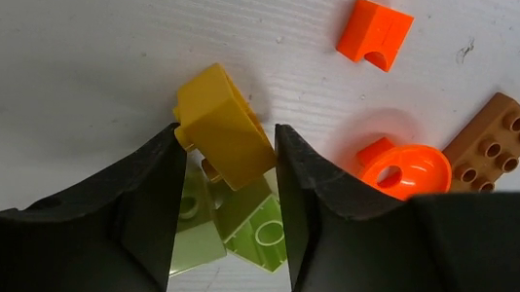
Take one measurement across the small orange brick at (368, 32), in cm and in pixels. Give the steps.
Physical size ≈ 2.2 cm
Endpoints: (346, 22), (400, 46)
Size in pixels = √((400 - 346)² + (46 - 22)²) = 59 px
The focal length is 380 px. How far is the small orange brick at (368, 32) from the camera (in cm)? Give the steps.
Distance from the camera = focal length · physical size / size in pixels = 380 · 2.2 / 59 = 14.2 cm
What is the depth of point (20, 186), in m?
0.146
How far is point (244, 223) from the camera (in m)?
0.148
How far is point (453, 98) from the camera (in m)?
0.175
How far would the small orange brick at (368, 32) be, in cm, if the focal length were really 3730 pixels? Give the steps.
Distance from the camera = focal length · physical size / size in pixels = 3730 · 2.2 / 59 = 139.1 cm
